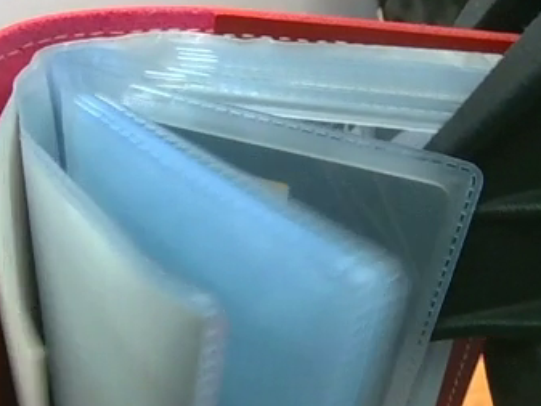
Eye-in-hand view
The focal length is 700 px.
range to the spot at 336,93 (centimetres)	10.4
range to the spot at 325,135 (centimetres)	10.0
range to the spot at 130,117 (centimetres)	9.3
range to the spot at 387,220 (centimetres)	10.2
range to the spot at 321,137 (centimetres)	10.0
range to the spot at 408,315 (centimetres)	11.1
